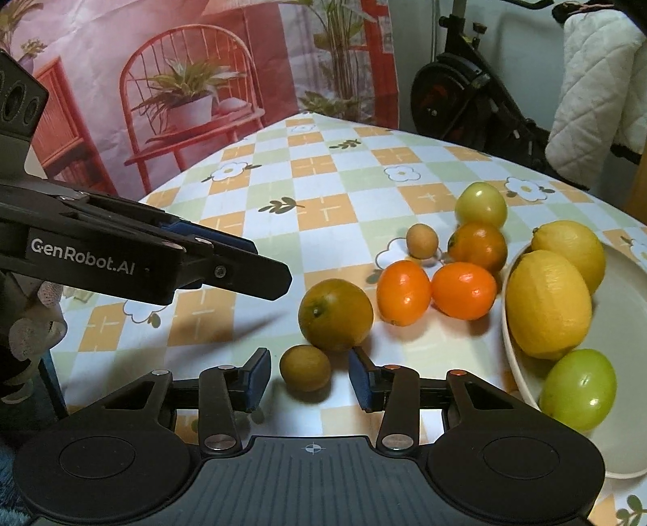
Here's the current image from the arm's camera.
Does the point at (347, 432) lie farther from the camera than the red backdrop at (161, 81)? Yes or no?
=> no
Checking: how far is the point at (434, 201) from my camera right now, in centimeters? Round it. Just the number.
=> 28
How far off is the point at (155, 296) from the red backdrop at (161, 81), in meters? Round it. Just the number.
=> 0.88
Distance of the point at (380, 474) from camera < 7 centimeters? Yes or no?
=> yes
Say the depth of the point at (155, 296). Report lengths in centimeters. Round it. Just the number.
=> 8
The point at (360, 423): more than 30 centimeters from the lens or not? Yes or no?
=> no
